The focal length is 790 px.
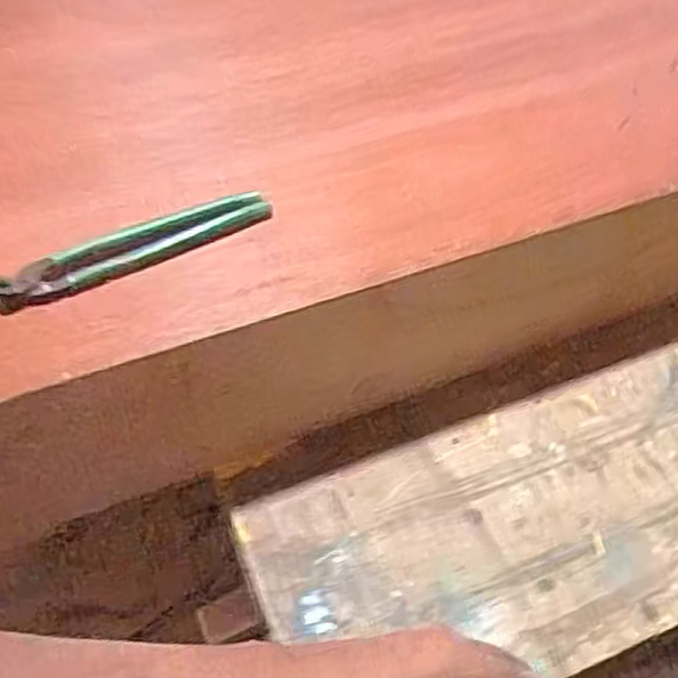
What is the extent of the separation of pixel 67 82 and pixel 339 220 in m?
0.46

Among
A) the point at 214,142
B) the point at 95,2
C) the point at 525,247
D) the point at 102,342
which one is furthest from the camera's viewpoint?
the point at 95,2

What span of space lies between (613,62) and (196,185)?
1.888ft

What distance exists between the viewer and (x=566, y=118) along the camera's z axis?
3.177ft

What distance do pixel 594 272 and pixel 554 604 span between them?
0.37 meters

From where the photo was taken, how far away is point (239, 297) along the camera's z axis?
0.76 meters

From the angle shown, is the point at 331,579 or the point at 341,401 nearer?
the point at 331,579

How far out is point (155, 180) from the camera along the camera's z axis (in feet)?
3.00

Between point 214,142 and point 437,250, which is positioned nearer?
point 437,250

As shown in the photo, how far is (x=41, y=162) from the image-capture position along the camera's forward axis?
947 millimetres

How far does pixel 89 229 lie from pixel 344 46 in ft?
1.51

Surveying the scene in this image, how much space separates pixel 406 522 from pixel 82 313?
15.00 inches

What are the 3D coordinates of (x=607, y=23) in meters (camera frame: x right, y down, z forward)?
(0.399, -0.468, 1.149)

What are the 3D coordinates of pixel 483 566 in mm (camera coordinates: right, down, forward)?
(147, 230, 787)

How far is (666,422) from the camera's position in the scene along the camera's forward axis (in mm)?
886

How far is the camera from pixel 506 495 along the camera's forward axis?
83.6 cm

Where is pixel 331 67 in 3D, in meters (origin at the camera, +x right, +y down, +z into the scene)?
(-0.007, -0.355, 1.049)

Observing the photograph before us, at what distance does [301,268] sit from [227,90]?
357 millimetres

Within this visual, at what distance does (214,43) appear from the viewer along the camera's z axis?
1.11m

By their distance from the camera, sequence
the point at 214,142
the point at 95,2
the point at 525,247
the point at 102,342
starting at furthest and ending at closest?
the point at 95,2, the point at 214,142, the point at 525,247, the point at 102,342

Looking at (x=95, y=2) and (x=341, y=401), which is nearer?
(x=341, y=401)

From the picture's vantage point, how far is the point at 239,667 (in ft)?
1.33

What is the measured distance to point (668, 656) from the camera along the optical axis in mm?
1298
